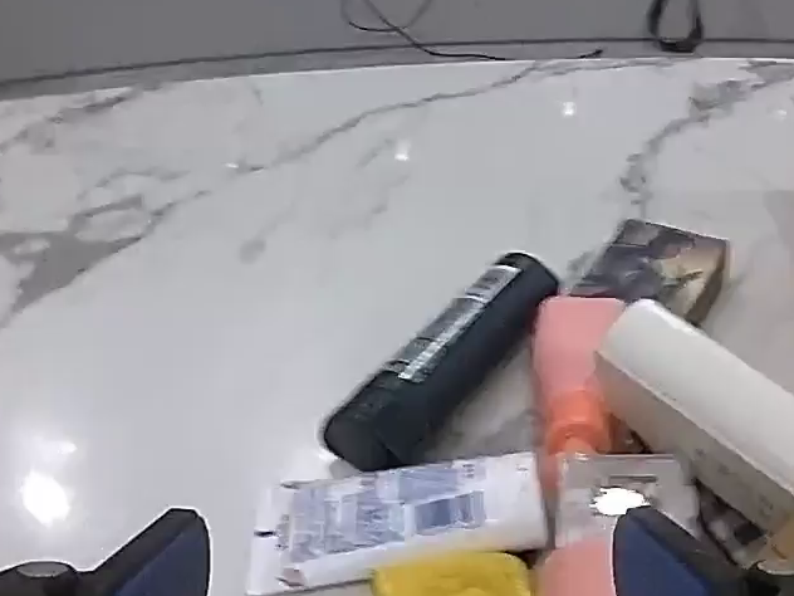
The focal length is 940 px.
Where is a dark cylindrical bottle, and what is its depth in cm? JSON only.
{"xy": [387, 425], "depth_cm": 36.1}
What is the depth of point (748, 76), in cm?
67.5
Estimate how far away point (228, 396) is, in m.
0.425
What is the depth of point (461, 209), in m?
0.545
